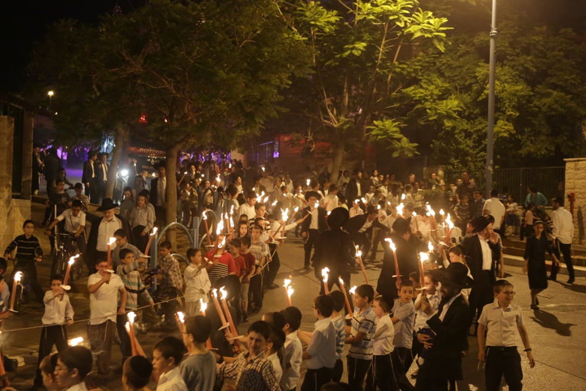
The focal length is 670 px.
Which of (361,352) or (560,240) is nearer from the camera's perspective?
(361,352)

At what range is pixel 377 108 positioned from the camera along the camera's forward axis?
26.8 metres

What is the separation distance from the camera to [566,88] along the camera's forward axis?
1042 inches

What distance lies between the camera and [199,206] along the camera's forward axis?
2043 centimetres

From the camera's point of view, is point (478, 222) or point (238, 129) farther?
point (238, 129)

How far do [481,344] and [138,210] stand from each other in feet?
29.6

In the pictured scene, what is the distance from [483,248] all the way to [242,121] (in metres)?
6.91

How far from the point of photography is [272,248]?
13.5m

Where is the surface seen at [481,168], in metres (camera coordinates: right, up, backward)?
(7.61, 1.10, -27.12)

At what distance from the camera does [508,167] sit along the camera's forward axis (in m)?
27.6

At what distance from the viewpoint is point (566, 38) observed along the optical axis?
27.2m

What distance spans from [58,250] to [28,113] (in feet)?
13.4

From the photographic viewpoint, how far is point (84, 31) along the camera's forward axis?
13887 mm

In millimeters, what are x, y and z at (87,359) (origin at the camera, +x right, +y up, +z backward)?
(-1404, -1122, -4562)

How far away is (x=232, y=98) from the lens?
14.0 meters

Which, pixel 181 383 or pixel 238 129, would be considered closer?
pixel 181 383

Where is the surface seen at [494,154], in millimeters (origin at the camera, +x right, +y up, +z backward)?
(8234, 1693, -27435)

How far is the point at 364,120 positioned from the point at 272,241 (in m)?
14.6

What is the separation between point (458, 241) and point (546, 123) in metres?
14.1

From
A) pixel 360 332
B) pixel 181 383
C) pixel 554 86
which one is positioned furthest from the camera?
pixel 554 86

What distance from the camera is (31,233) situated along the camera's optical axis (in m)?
11.9

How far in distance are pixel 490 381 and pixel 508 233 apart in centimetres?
1690

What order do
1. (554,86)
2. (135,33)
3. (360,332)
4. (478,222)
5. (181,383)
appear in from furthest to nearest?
(554,86) → (135,33) → (478,222) → (360,332) → (181,383)
